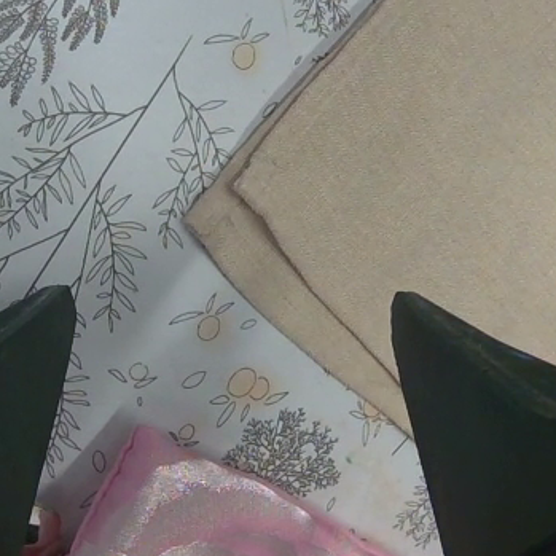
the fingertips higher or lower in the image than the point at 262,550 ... higher
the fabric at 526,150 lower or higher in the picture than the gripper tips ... higher
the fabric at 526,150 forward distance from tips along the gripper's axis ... 11.0 cm
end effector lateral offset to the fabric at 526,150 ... right by 12.2 cm
